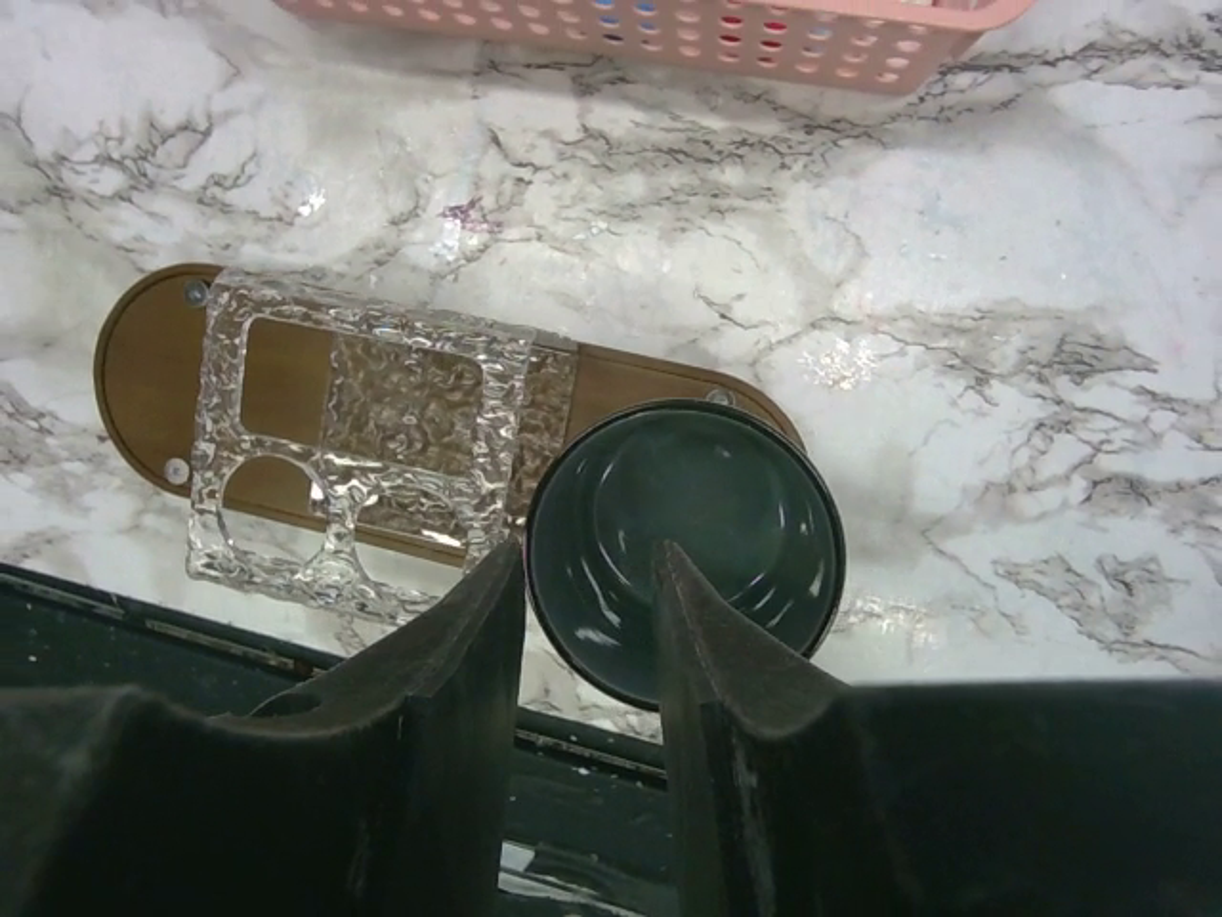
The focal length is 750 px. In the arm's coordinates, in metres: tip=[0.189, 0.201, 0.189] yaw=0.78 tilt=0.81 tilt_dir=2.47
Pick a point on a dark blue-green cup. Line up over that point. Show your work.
Dark blue-green cup: pixel (711, 535)
Where the gripper would land: (652, 490)
Gap right in the image ≈ 0.023 m
Gap up in the image ≈ -0.018 m
Image right, in the arm's axes = (cos(yaw), sin(yaw)) = (cos(0.78), sin(0.78)) = (0.711, 0.703)
Image up, in the arm's axes = (-sin(yaw), cos(yaw)) = (-0.703, 0.711)
Move = gap right × image right + gap up × image up = 0.023 × (0.711, 0.703) + (-0.018) × (-0.703, 0.711) = (0.029, 0.003) m
New position = tip + move = (0.189, 0.201) + (0.029, 0.003) = (0.218, 0.204) m
Distance to move = √(0.029² + 0.003²) = 0.029 m
Already lined up (within 0.02 m)? 0.029 ≥ 0.02, so no
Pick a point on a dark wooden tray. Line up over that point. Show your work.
Dark wooden tray: pixel (138, 341)
Where the gripper would land: (652, 490)
Gap right in the image ≈ -0.220 m
Gap up in the image ≈ 0.065 m
Image right, in the arm's axes = (cos(yaw), sin(yaw)) = (cos(0.78), sin(0.78)) = (0.711, 0.703)
Image up, in the arm's axes = (-sin(yaw), cos(yaw)) = (-0.703, 0.711)
Move = gap right × image right + gap up × image up = -0.220 × (0.711, 0.703) + 0.065 × (-0.703, 0.711) = (-0.202, -0.108) m
New position = tip + move = (0.189, 0.201) + (-0.202, -0.108) = (-0.013, 0.093) m
Distance to move = √((-0.202)² + (-0.108)²) = 0.229 m
Already lined up (within 0.02 m)? 0.229 ≥ 0.02, so no
